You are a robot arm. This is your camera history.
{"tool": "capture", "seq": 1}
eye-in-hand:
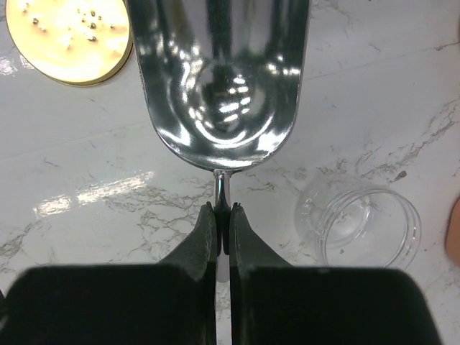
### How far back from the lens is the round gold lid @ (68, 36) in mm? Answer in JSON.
{"answer_mm": 199}

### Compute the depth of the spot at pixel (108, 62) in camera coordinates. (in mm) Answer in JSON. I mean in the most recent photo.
{"answer_mm": 207}

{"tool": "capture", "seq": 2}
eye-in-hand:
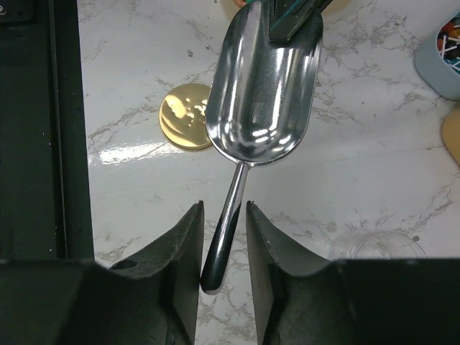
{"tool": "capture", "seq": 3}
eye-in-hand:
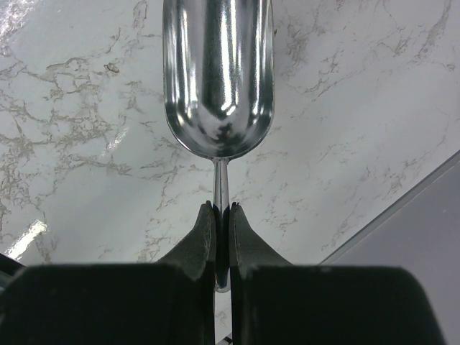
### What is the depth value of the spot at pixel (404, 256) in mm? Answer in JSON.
{"answer_mm": 386}

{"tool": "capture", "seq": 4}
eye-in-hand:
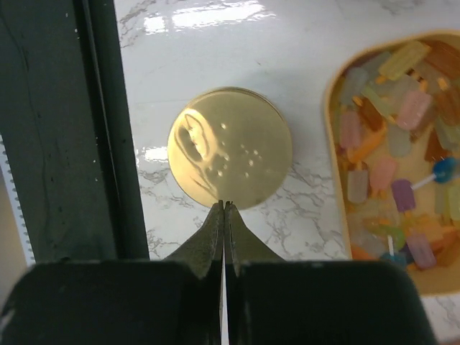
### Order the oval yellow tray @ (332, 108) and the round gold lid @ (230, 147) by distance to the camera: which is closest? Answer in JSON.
{"answer": "round gold lid"}

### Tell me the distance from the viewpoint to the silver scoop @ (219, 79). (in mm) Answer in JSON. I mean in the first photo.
{"answer_mm": 111}

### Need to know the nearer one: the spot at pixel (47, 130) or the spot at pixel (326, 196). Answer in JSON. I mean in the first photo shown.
{"answer": "spot at pixel (47, 130)"}

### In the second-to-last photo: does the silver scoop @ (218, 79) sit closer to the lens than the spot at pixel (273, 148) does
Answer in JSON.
{"answer": true}

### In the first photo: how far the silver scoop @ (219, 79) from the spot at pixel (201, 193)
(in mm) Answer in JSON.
{"answer_mm": 151}

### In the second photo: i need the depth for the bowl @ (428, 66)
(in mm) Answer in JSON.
{"answer_mm": 363}

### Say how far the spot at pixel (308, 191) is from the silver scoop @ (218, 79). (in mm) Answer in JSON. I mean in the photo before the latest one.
{"answer_mm": 249}

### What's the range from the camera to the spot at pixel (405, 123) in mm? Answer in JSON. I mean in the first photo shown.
{"answer_mm": 267}

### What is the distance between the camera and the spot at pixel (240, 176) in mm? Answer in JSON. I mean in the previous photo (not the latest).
{"answer_mm": 319}

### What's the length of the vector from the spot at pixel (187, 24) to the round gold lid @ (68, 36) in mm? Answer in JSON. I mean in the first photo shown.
{"answer_mm": 145}

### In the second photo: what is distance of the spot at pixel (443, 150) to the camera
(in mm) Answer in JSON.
{"answer_mm": 369}

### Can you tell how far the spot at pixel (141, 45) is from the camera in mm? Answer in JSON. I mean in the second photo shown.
{"answer_mm": 366}

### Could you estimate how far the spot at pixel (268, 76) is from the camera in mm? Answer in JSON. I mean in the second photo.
{"answer_mm": 175}

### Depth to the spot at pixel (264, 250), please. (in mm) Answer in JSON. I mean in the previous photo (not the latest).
{"answer_mm": 87}

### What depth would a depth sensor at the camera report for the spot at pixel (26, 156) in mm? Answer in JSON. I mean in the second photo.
{"answer_mm": 329}

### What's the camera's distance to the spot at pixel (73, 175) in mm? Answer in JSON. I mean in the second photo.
{"answer_mm": 334}

